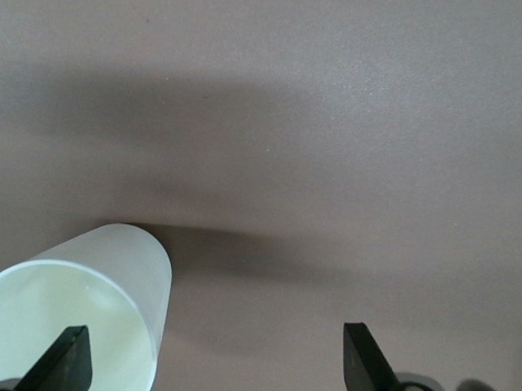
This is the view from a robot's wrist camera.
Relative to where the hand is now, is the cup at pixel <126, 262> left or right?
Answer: left
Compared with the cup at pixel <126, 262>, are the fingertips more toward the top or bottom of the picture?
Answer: bottom
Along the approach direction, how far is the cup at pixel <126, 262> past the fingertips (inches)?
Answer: 0.9 in
